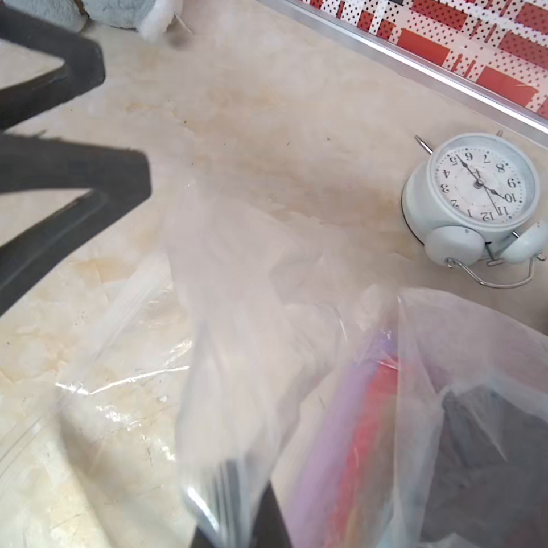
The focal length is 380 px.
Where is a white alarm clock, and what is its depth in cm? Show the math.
Location: (472, 190)
Endpoints: (462, 268), (497, 135)
Span in the image = √((497 - 462)² + (268 - 135)²) = 138 px
Physical span ≈ 13.9 cm
Distance from the camera = focal length × physical span / span in the image = 380 × 13.9 / 138 = 38.3 cm
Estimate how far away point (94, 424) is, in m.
0.35
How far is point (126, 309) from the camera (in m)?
0.39
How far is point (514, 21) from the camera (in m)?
0.42
